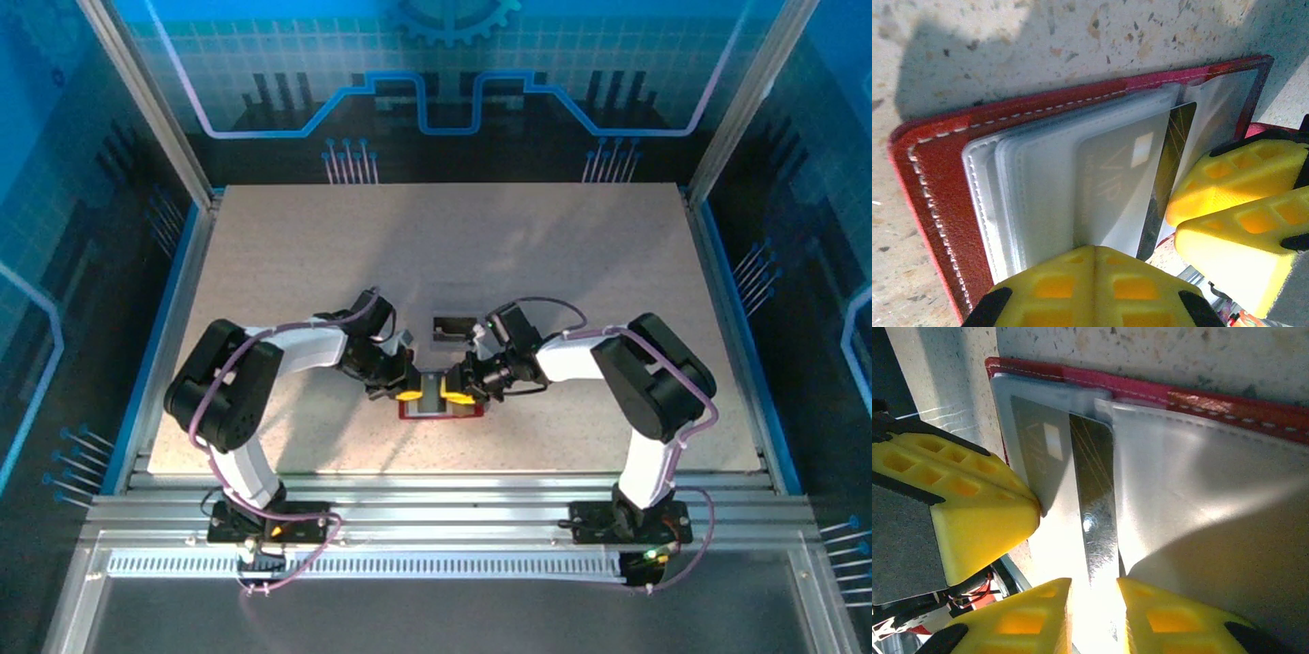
The gripper-frame move from the fingertips to the dark card at <1094, 487> is 0 cm to the right, 3 cm up and 1 cm forward.
